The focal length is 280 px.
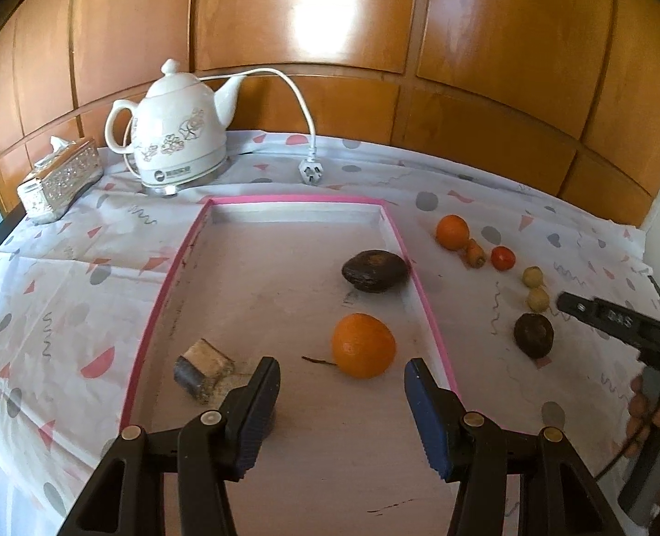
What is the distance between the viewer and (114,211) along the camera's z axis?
0.310 metres

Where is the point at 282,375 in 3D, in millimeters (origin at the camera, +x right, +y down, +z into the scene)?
(-31, 68, 170)

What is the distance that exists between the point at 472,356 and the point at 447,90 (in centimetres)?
42.9

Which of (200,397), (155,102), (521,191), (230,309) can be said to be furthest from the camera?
(521,191)

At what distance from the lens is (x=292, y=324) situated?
0.201m

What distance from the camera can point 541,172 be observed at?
0.434 metres

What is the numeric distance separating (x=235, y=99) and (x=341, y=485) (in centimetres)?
45.5

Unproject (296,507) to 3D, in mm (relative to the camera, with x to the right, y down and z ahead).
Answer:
(-19, 126, 109)

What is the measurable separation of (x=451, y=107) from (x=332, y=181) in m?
0.259

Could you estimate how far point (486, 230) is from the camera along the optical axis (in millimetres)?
339

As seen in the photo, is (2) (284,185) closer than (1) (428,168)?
Yes

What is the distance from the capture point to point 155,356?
15.6 cm

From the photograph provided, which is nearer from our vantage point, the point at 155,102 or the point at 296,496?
the point at 296,496

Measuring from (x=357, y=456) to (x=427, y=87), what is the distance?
0.508 metres

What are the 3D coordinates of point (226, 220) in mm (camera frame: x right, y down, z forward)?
(-112, -52, 290)

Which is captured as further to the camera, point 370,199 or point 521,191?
point 521,191

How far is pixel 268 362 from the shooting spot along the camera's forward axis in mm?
105

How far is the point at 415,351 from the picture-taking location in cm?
19.0

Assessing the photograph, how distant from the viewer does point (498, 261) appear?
0.920 ft

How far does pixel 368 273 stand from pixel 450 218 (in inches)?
5.52

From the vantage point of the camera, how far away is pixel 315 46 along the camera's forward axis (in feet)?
1.176

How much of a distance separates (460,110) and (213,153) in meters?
0.410

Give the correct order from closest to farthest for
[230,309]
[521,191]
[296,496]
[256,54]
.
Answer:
[296,496] → [230,309] → [256,54] → [521,191]
